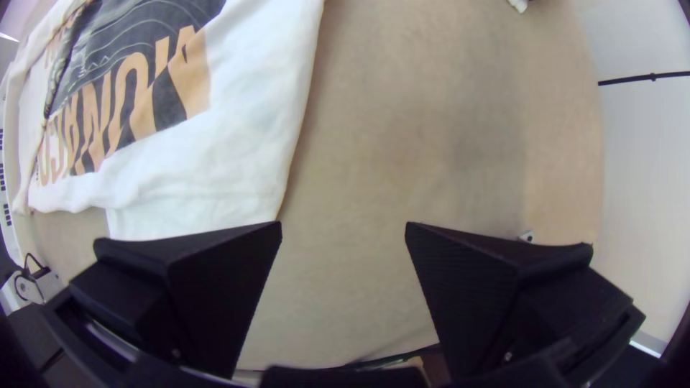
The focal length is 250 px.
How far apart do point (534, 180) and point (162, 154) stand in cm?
32.5

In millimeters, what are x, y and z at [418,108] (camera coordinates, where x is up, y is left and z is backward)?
(42, -55, -178)

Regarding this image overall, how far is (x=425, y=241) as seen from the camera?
0.09 m

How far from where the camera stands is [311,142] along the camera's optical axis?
0.568 ft

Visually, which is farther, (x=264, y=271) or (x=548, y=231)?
(x=548, y=231)

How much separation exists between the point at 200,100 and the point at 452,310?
0.18 m

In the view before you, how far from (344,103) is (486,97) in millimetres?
122

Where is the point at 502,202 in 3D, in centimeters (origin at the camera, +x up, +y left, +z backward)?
(-3.5, -14.3, -19.2)

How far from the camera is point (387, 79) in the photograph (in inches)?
6.84

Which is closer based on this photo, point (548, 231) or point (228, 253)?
point (228, 253)

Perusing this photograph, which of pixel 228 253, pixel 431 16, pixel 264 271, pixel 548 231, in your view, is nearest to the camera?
pixel 228 253

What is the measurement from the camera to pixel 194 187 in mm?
151

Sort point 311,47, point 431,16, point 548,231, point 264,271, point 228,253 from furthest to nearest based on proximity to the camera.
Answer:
point 548,231, point 431,16, point 311,47, point 264,271, point 228,253

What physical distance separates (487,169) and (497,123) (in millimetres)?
42

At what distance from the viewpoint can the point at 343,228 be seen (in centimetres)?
18.1

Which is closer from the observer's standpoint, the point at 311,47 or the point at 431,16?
the point at 311,47

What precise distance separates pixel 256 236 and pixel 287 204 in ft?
0.30

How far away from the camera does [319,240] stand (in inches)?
7.08

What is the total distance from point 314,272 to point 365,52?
0.573ft

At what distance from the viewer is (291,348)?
188mm

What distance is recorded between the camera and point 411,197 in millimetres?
183

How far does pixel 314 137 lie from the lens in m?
0.17

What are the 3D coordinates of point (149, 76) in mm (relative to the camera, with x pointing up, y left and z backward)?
(77, 172, -155)
